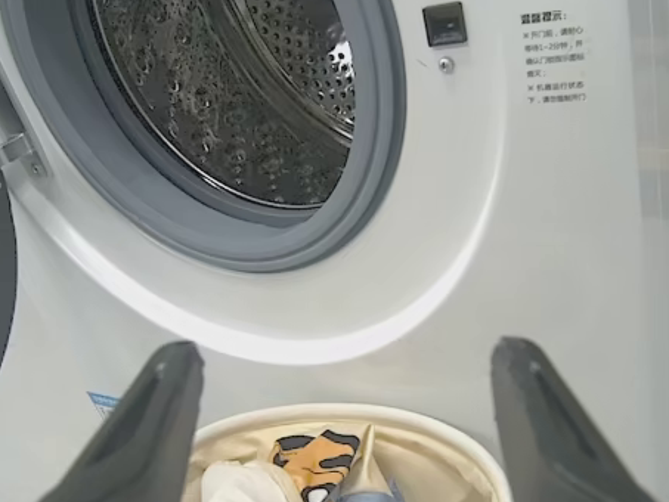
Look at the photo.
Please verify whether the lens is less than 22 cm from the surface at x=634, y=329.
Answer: Nope.
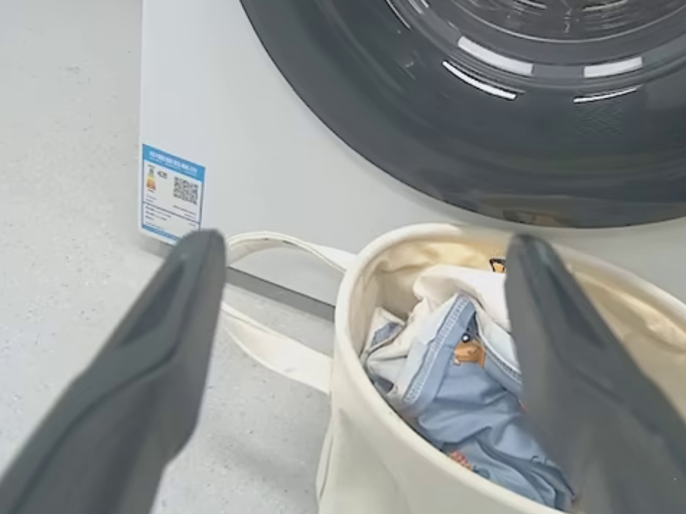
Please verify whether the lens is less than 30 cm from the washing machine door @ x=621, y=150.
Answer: Nope.
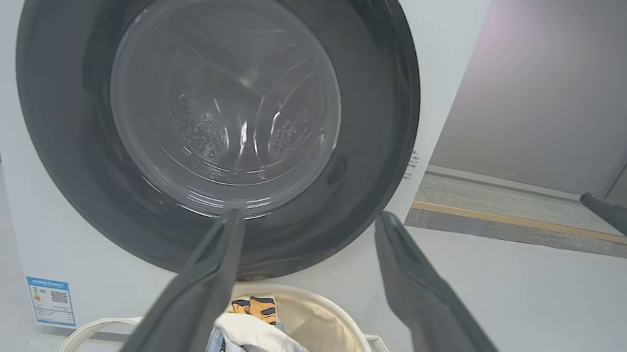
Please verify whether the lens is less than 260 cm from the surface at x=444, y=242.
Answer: Yep.
